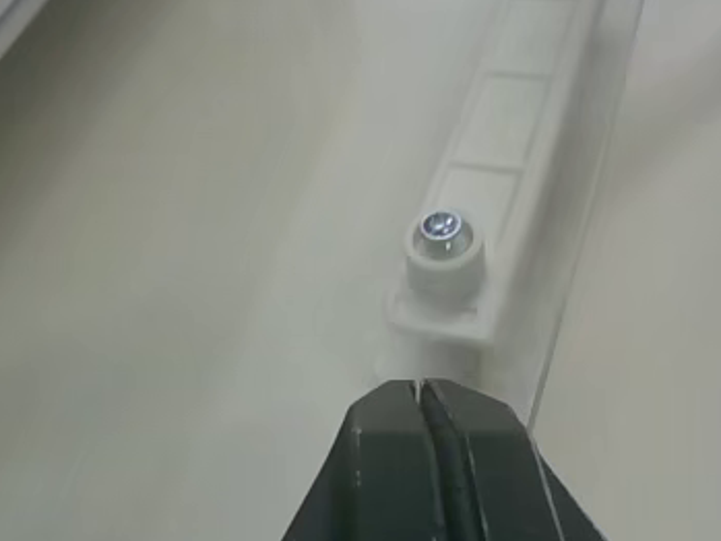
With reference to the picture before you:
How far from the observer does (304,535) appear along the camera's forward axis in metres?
0.066

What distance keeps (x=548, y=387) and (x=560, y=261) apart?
0.031 m

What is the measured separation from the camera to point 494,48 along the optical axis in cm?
16.5

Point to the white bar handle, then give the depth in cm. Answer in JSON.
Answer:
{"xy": [507, 170], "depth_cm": 14.2}

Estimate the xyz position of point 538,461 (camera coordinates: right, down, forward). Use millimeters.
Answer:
(15, 17, 70)

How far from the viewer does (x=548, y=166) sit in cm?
14.3

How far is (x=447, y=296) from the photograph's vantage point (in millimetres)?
123

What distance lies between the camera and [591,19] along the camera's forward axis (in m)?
0.165

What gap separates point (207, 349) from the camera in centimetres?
17.0

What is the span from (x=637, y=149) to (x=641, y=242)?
2.7 cm

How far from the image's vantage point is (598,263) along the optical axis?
0.159 meters

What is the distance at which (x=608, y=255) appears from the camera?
160mm

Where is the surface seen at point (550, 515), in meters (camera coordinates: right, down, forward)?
(0.015, 0.020, 0.064)
